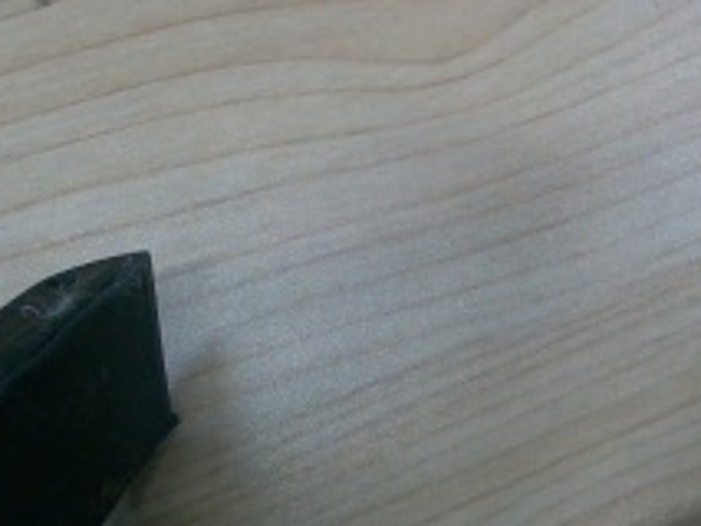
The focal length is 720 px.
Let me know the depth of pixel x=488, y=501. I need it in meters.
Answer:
0.090 meters.
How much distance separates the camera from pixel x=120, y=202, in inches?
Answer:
4.5 inches.
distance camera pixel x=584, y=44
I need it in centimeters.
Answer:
11.9 centimeters.
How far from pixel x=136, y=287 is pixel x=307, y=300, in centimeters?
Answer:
2.8 centimeters.
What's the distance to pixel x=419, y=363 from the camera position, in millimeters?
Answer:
99 millimeters.
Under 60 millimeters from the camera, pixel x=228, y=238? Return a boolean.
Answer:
False
